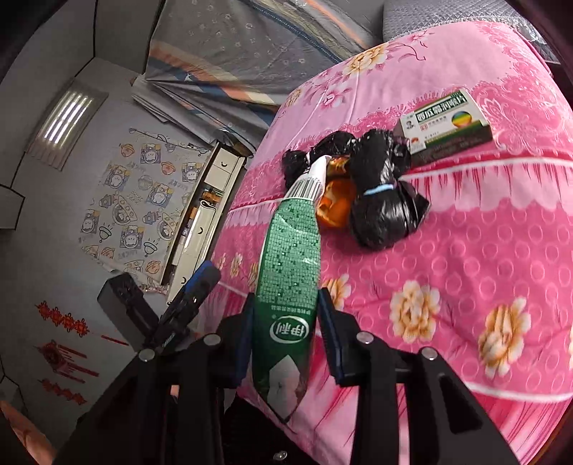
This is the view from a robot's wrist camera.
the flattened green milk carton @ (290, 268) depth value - 11.9 cm
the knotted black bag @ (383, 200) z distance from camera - 18.3 cm
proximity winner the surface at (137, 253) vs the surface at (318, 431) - The surface at (318, 431)
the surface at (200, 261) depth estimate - 234.1 cm
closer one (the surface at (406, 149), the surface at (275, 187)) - The surface at (406, 149)
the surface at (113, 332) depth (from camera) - 186.6 cm
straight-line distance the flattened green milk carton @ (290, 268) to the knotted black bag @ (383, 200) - 11.9 cm
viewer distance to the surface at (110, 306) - 17.0 cm
